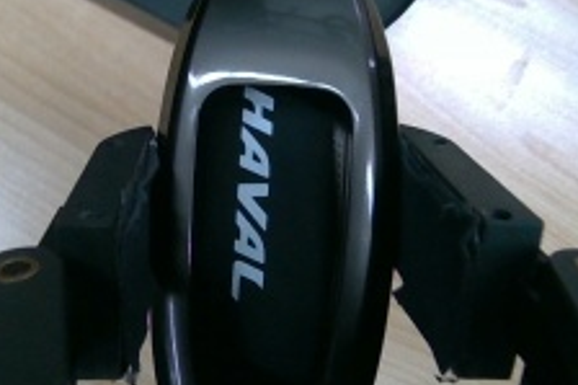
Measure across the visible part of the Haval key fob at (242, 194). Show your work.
True span: about 3.4 cm
Endpoints: (159, 191), (391, 200)
Span in the image = sqrt((391 - 159)^2 + (200 - 191)^2) = 232 px
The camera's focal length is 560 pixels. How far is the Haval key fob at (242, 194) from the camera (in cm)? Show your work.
Distance = focal length * true span / span in the image = 560 * 3.4 / 232 = 8.2 cm
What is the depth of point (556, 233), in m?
0.274
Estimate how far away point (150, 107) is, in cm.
28.6
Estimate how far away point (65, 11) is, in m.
0.286
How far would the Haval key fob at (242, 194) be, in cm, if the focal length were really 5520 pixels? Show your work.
Distance = focal length * true span / span in the image = 5520 * 3.4 / 232 = 80.9 cm
